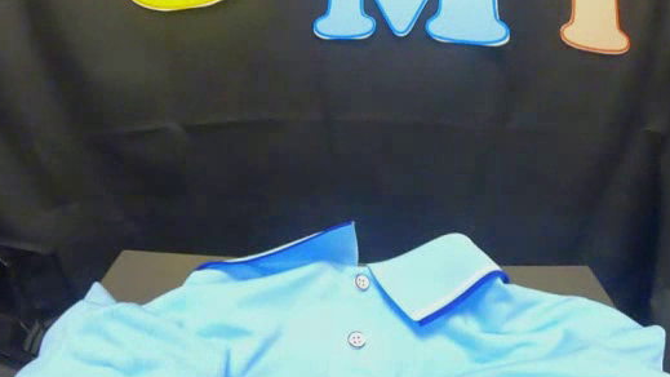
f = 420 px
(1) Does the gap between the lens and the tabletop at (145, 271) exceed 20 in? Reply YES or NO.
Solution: NO
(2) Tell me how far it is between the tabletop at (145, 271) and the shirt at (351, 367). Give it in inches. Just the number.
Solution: 7.3
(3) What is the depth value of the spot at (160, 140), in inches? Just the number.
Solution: 32.4
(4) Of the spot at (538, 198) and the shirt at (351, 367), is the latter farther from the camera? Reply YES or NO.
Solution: NO
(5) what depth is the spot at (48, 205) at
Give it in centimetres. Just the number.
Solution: 81.5
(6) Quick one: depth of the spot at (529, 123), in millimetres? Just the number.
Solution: 786
